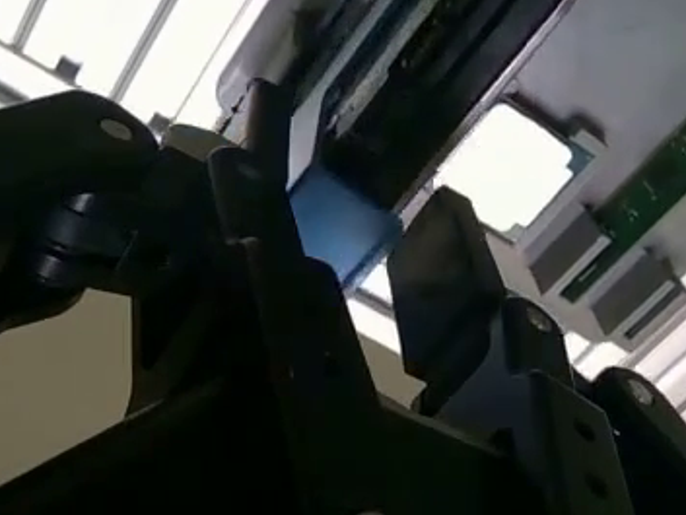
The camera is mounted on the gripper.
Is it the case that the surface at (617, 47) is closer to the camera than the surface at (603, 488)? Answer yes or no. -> no
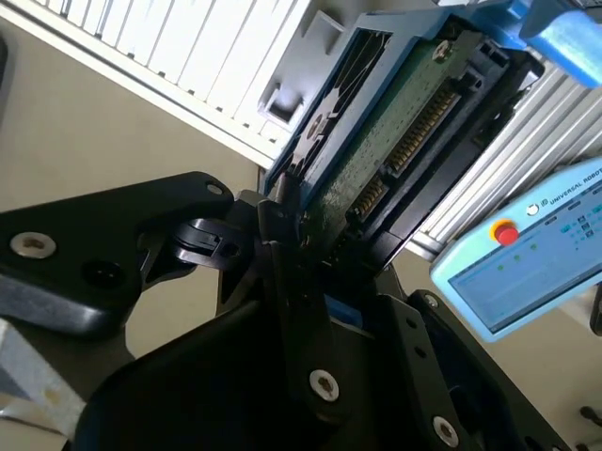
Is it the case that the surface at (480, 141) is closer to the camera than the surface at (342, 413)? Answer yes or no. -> no
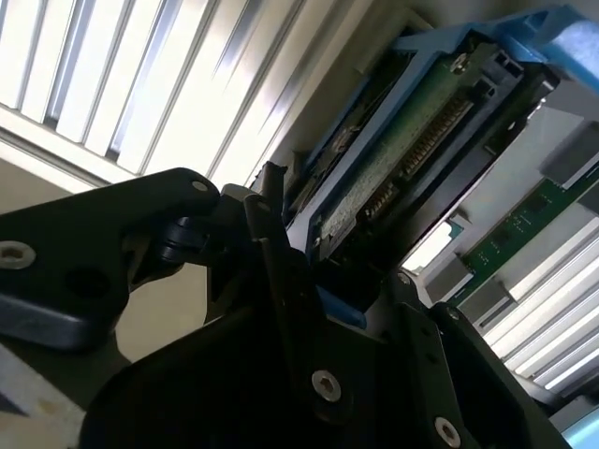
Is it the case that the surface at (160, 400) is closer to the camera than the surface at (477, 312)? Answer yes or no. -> yes
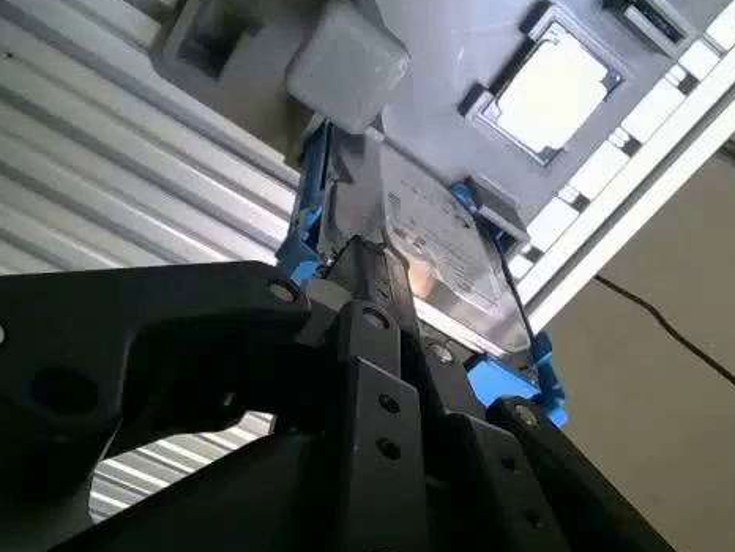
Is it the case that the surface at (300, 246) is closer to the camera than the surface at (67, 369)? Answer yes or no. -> no
